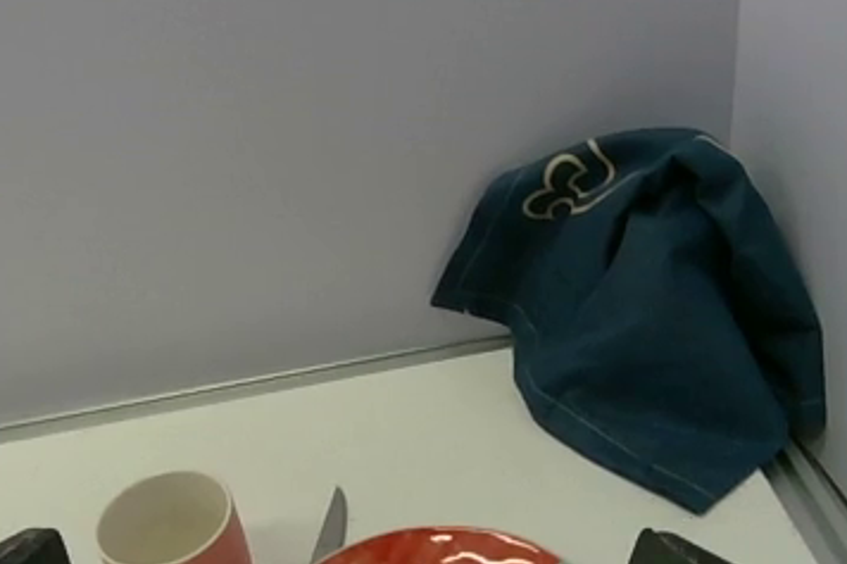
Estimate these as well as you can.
If you covered the half of the photo that does show the cloth located at (638, 272), which half would stay visible, right or left? Answer in JSON.
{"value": "left"}

Which way should the cloth located at (638, 272) slide to get farther from the centre of the photo, right or left? Answer in JSON.
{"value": "right"}

